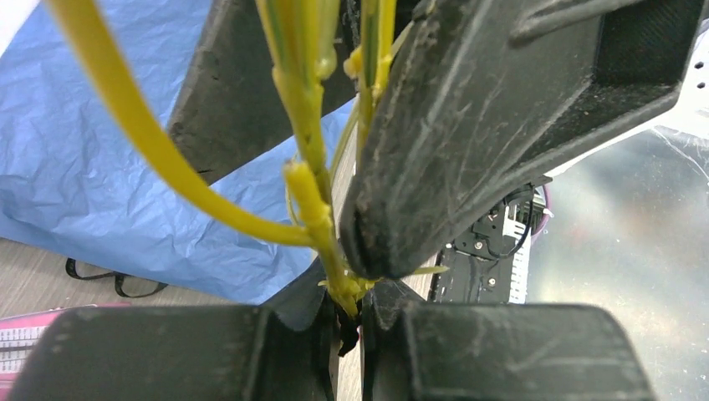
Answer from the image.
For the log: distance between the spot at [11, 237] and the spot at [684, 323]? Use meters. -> 0.894 meters
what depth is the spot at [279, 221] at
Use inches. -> 19.3 inches
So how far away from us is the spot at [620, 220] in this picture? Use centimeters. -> 58.4 centimeters
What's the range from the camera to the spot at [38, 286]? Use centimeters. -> 44.4 centimeters
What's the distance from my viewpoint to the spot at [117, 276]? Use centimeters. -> 45.7 centimeters
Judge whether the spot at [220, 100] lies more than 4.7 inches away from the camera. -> nope
